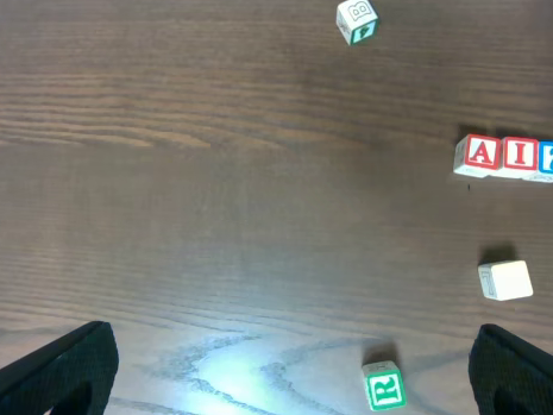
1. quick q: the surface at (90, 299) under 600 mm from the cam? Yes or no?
yes
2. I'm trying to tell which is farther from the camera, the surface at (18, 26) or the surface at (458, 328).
the surface at (18, 26)
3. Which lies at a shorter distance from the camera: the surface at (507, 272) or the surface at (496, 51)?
the surface at (507, 272)
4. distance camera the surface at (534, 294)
346 mm
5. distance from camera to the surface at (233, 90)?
402 mm
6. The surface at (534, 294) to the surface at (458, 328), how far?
78 mm
